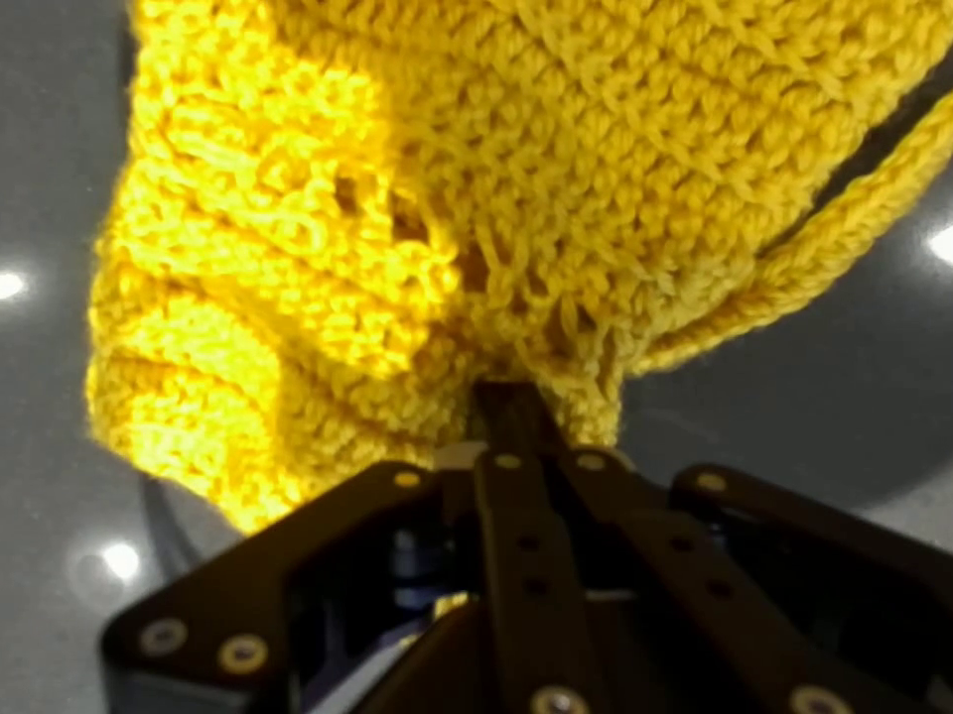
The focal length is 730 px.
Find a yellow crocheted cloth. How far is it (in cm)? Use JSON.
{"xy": [461, 191], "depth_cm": 15.5}
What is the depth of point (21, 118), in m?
0.208
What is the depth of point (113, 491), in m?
0.231
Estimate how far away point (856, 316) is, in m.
0.171
